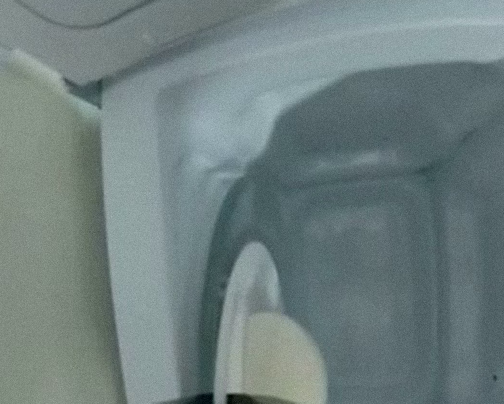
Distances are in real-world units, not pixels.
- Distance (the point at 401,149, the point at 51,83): 272 millimetres
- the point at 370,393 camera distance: 274 millimetres
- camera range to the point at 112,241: 115 millimetres
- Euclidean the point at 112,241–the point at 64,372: 66 millimetres
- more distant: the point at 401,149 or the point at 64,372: the point at 401,149
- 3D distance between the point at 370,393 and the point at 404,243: 174 millimetres
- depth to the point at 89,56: 97 millimetres
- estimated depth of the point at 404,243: 292 millimetres
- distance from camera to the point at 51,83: 120 millimetres
